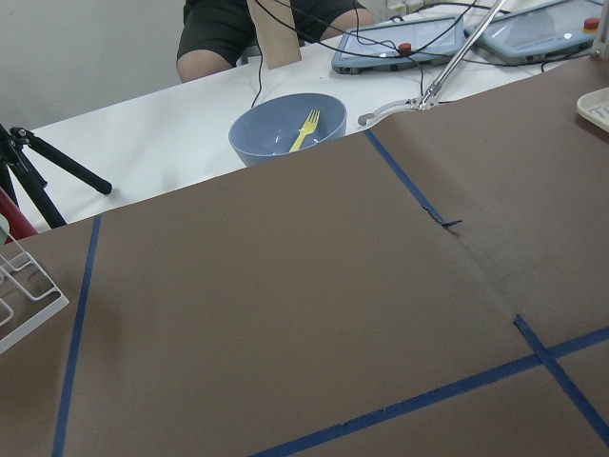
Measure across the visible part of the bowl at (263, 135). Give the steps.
Real span ~ 19.5 cm
Opposite edges: (230, 143), (344, 106)
Apparent span = sqrt((344 - 230)**2 + (143 - 106)**2) = 120 px
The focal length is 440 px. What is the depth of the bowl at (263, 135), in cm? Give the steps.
Distance = focal length * real span / apparent span = 440 * 19.5 / 120 = 71.5 cm
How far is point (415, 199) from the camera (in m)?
0.51
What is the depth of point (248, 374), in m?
0.39
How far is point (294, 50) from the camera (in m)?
1.13
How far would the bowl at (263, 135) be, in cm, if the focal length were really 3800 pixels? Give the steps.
Distance = focal length * real span / apparent span = 3800 * 19.5 / 120 = 617.5 cm
